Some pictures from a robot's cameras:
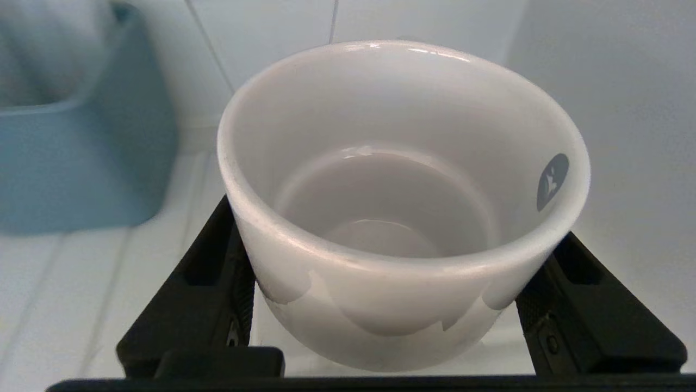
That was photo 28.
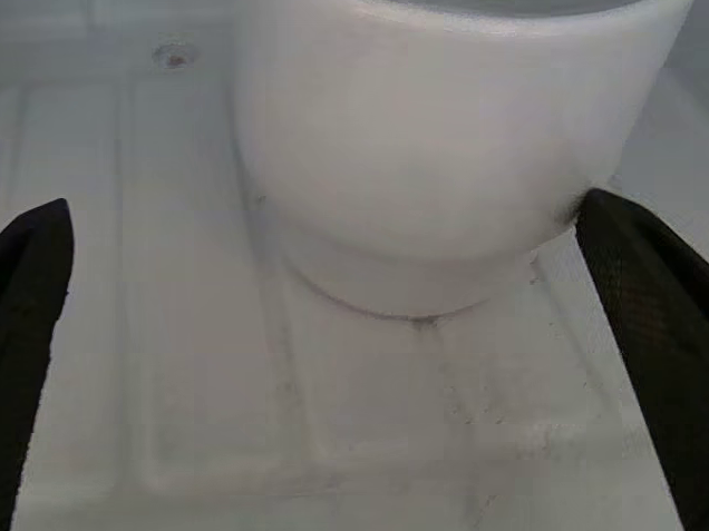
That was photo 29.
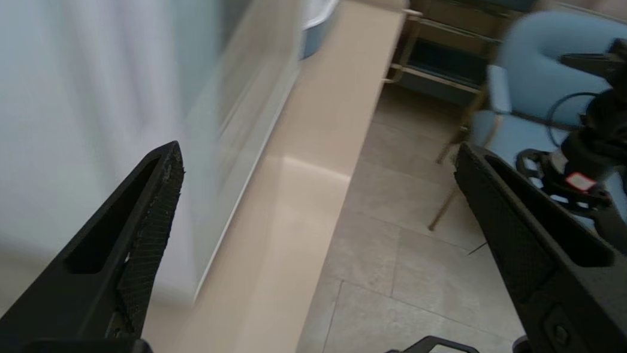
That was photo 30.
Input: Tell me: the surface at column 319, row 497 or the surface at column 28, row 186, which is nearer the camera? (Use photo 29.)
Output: The surface at column 319, row 497
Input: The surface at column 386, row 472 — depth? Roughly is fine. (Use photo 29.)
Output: 0.14 m
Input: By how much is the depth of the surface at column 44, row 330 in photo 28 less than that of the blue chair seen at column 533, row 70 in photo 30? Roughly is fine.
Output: 1.26 m
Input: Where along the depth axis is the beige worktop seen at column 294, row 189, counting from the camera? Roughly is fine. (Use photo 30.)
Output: 0.44 m
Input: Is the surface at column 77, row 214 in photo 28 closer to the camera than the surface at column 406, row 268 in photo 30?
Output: Yes
